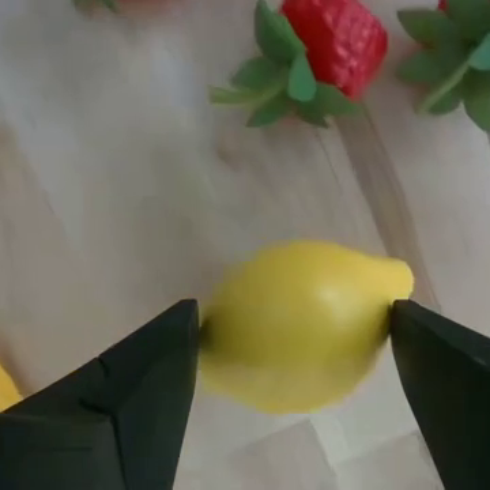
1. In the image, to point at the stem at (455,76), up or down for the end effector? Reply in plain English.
From the wrist cam's viewpoint, getting the tool on the stem at (455,76) means going up.
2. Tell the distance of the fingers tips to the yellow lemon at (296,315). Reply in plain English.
The separation between the fingertips and the yellow lemon at (296,315) measures 1.1 centimetres.
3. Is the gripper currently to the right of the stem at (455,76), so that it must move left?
no
